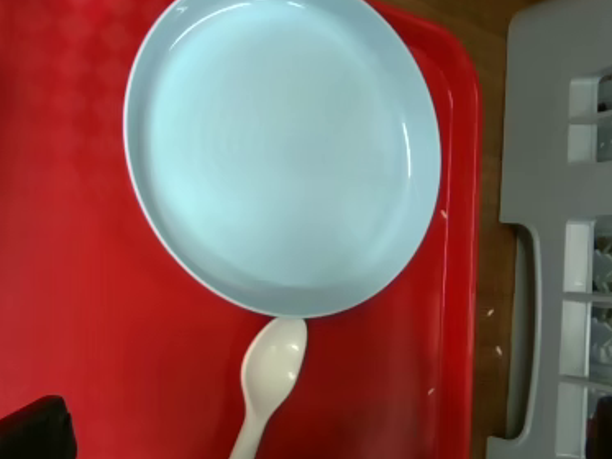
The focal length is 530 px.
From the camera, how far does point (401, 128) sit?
0.330m

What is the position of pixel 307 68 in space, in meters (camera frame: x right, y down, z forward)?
(0.001, -0.092, 0.305)

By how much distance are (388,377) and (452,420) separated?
2.24 inches

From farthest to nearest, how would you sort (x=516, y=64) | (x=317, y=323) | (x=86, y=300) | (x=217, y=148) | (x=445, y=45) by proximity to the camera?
(x=516, y=64) > (x=445, y=45) > (x=317, y=323) > (x=217, y=148) > (x=86, y=300)

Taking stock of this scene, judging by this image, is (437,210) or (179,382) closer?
(179,382)

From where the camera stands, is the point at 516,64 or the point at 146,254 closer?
the point at 146,254

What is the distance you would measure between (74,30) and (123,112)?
49 millimetres

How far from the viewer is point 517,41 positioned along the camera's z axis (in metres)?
0.377

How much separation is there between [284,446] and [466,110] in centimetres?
24.2

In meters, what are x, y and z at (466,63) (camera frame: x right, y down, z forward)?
(0.108, -0.112, 0.352)

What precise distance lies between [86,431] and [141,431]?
25mm

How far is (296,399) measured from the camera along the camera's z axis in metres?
0.295

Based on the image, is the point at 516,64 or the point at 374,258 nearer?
the point at 374,258

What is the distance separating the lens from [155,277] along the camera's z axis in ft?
0.866

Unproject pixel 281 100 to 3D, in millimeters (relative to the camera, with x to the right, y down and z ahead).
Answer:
(-13, -71, 297)

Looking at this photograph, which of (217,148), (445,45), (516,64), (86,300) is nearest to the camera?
(86,300)

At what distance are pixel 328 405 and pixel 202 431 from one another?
0.074m

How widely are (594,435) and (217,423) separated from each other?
21.7cm

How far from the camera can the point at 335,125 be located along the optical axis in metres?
0.313

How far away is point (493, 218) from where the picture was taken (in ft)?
1.230

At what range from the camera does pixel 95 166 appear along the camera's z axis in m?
0.254

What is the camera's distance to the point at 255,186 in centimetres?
28.8

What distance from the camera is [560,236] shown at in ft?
1.093
